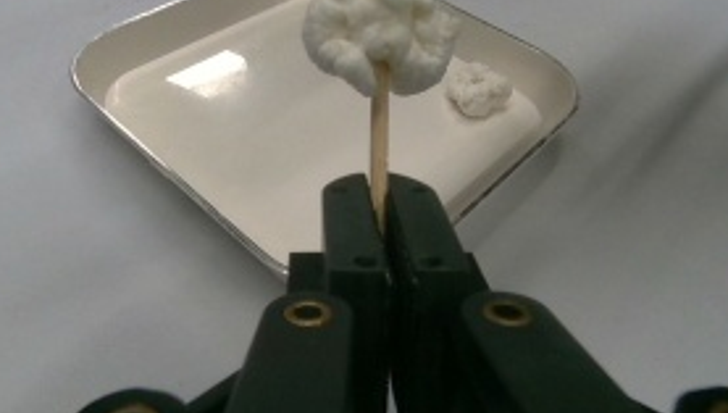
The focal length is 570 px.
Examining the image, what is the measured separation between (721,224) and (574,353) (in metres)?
0.17

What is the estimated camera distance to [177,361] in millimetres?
146

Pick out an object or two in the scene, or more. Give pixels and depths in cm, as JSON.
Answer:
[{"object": "glossy rounded-square tray", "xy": [156, 130], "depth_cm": 19.9}, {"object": "lumpy white marshmallow", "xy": [382, 30], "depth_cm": 10.0}]

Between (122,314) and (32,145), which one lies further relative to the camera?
(32,145)

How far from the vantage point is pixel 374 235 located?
88 millimetres

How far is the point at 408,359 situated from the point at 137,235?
0.389 feet

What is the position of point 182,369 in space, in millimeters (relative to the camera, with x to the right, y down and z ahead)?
(-47, 42, 145)

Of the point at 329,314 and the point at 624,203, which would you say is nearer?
the point at 329,314

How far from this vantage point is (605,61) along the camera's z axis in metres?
0.27

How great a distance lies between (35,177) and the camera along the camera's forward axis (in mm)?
180

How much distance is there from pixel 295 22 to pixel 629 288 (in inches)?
6.80

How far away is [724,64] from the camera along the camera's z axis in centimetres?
28.0

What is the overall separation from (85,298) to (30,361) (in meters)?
0.02

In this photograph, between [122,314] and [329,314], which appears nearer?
[329,314]

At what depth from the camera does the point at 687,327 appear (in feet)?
0.58

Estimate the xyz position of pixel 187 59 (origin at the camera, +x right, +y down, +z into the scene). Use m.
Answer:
(-0.073, -0.061, 0.228)

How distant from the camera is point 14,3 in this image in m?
0.24

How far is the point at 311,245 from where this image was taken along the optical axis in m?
0.17
